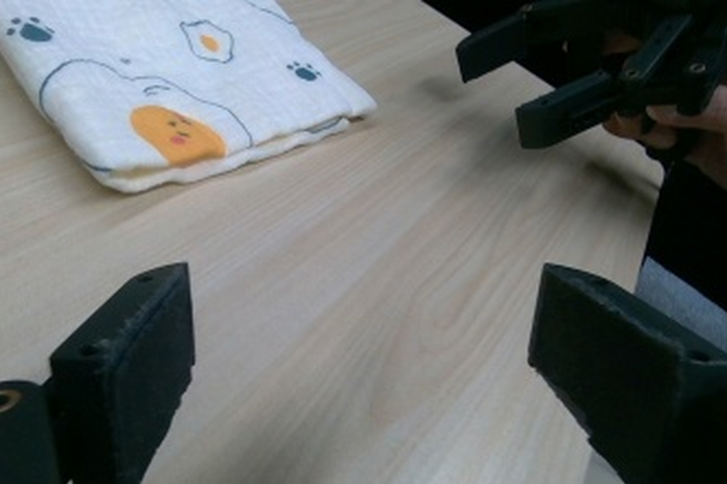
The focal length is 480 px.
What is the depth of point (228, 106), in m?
0.211
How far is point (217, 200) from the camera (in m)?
0.190
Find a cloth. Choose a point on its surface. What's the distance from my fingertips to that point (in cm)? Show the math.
Where the fingertips would meet: at (362, 294), depth ≈ 11.4 cm
Cloth: at (165, 75), depth ≈ 20.7 cm
Forward = object depth - fingertip depth = 20.7 - 11.4 = 9.3 cm
Right of the fingertips ≈ -7.8 cm
Down from the fingertips ≈ -9.0 cm
Total distance = sqrt(forward^2 + right^2 + down^2) = sqrt(9.3^2 + (-7.8)^2 + (-9.0)^2) = 15.1 cm
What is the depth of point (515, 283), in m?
0.220
